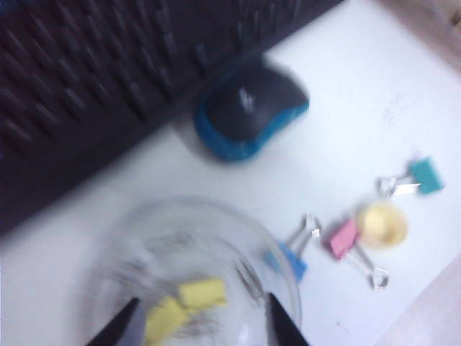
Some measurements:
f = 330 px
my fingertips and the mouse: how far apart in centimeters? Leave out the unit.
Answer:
15
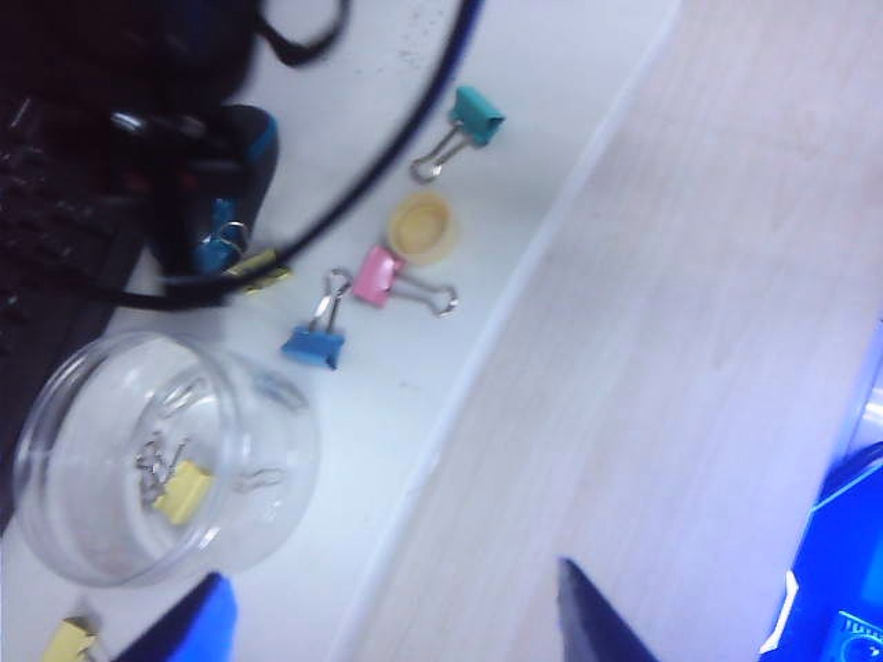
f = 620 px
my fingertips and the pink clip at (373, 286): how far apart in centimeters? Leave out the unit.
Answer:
21
